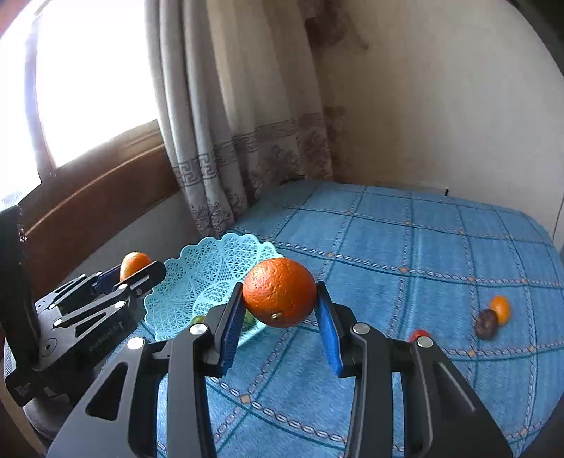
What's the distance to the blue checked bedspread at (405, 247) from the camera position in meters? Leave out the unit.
0.335

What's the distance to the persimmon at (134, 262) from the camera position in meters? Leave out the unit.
0.157

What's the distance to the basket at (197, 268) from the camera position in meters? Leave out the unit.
0.355

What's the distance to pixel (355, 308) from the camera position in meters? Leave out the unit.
0.270

